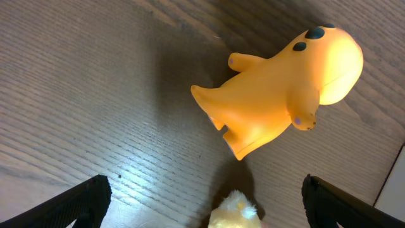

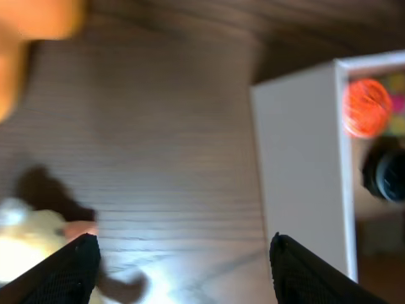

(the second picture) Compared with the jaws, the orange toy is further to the right in the image.
